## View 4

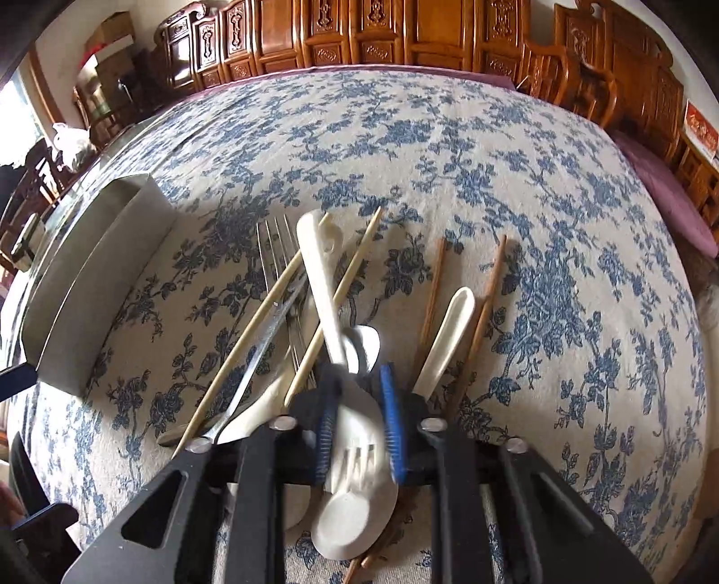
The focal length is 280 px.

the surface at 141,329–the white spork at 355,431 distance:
6.8 inches
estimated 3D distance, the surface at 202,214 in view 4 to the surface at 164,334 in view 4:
4.5 inches
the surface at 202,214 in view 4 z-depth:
8.3 inches
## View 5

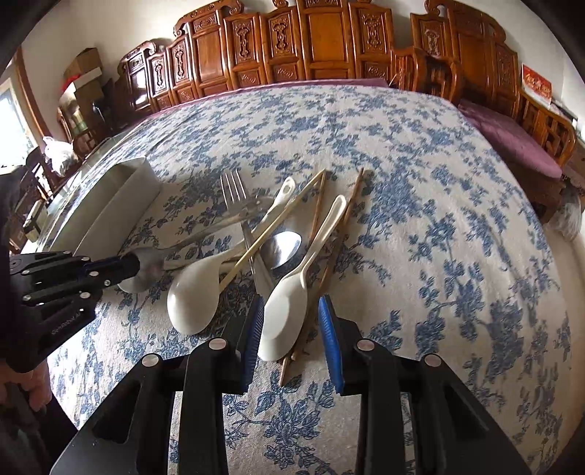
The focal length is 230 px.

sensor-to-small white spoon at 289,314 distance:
5.3 inches
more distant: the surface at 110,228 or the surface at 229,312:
the surface at 110,228
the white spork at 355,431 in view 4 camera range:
4.0 inches
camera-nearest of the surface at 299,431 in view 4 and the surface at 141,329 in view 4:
the surface at 299,431 in view 4
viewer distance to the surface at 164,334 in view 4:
6.1 inches
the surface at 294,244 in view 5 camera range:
7.3 inches
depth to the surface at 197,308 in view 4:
6.4 inches
